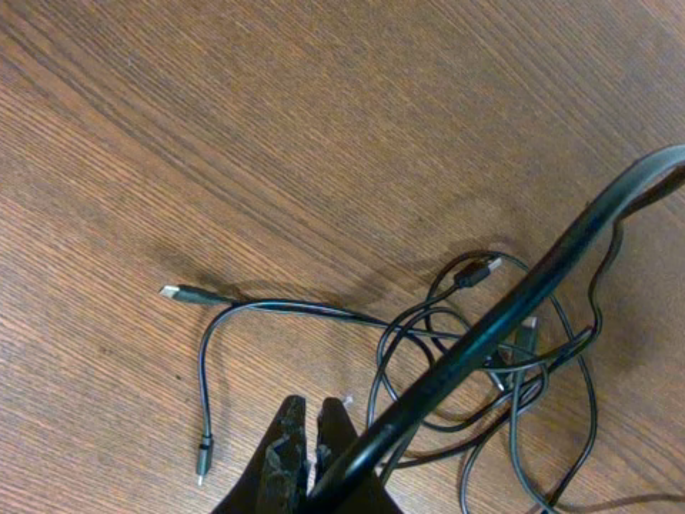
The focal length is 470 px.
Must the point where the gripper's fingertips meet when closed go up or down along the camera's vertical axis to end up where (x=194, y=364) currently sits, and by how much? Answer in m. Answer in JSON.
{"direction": "down", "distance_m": 0.023}

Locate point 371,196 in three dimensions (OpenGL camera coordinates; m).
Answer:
(0.016, 0.035, -0.266)

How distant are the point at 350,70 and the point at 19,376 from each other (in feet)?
0.762

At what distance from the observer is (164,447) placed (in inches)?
9.35

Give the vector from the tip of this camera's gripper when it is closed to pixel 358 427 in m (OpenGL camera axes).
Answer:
(0.014, -0.066, -0.175)

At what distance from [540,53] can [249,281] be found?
23.1 centimetres

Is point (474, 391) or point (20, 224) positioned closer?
point (20, 224)

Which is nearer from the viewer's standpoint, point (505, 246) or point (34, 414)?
point (34, 414)

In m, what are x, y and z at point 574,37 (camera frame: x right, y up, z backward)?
(0.150, 0.142, -0.305)

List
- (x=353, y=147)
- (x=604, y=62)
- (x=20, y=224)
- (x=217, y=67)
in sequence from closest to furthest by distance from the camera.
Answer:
(x=20, y=224)
(x=217, y=67)
(x=353, y=147)
(x=604, y=62)

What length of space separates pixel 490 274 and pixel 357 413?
4.61 inches

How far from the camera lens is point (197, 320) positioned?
24.0cm

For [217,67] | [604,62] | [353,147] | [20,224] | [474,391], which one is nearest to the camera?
[20,224]

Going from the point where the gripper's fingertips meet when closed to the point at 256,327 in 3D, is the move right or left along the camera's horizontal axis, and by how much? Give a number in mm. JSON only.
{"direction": "left", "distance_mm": 42}

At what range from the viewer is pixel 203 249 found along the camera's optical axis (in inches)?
9.42

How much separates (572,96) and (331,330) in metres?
0.218

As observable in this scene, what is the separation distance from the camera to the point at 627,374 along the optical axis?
32.8 cm

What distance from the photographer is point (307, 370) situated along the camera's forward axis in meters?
0.259

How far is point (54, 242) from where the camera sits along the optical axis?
8.58 inches

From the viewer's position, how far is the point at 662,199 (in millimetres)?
332

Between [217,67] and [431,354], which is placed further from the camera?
[431,354]

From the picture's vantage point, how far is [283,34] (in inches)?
9.76

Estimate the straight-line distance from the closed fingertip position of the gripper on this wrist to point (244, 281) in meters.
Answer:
0.160

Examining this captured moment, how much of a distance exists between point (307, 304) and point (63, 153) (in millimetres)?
144

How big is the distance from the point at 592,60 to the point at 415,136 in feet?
0.461

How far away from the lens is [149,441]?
23.5 centimetres

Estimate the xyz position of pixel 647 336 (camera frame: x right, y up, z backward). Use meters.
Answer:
(0.214, -0.056, -0.332)
